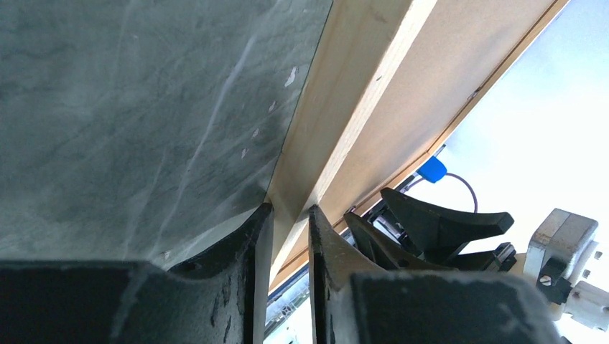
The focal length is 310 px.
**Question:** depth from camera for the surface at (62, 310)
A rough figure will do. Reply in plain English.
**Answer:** The surface at (62, 310) sits 31 millimetres from the camera.

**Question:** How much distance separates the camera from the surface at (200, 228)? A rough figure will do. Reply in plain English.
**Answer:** Looking through the camera, the surface at (200, 228) is about 126 millimetres away.

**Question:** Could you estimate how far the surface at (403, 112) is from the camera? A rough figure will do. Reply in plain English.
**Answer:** Along the camera's viewing axis, the surface at (403, 112) is 208 millimetres out.

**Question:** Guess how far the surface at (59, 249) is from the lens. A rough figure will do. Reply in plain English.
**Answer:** The range from the camera to the surface at (59, 249) is 76 millimetres.

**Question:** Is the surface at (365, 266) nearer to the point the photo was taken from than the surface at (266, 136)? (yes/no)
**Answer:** Yes

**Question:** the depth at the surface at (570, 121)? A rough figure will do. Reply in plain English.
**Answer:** The camera sees the surface at (570, 121) at a depth of 633 millimetres.

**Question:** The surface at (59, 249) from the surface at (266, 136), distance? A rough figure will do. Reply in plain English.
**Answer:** The distance from the surface at (59, 249) to the surface at (266, 136) is 67 millimetres.

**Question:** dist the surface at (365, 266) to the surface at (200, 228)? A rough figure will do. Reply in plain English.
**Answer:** The distance from the surface at (365, 266) to the surface at (200, 228) is 75 millimetres.

